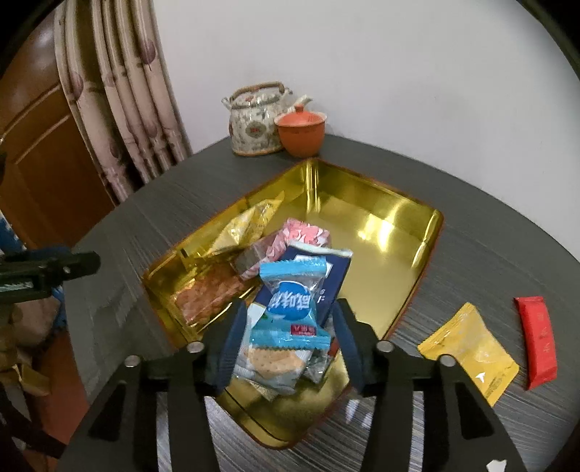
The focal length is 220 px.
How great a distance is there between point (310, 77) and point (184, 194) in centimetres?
34.6

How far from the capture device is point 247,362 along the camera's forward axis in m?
0.119

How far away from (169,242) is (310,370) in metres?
0.235

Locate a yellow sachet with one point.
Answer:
(471, 348)

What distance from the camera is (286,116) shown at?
0.336 m

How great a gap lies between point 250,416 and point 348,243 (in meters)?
0.186

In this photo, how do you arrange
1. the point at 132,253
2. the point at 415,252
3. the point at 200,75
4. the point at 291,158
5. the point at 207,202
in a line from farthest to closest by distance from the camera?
the point at 200,75
the point at 291,158
the point at 207,202
the point at 132,253
the point at 415,252

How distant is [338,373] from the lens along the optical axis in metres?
0.146

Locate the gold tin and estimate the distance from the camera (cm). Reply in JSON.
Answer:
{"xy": [380, 203], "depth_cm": 23.4}

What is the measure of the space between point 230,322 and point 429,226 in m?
0.206

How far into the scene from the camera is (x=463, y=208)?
9.92 inches

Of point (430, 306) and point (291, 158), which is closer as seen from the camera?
point (430, 306)

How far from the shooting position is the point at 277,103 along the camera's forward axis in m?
0.355

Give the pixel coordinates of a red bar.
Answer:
[538,341]

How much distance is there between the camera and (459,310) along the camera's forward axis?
16.0 centimetres

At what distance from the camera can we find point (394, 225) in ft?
0.776

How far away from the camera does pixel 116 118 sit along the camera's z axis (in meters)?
0.568

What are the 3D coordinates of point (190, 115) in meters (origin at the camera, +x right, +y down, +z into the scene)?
(-0.400, -0.533, 0.737)

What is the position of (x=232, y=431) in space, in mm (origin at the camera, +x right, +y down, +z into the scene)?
(-42, 139, 121)

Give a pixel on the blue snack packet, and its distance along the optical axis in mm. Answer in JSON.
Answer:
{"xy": [290, 304], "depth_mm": 123}

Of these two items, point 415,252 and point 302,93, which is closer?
point 415,252
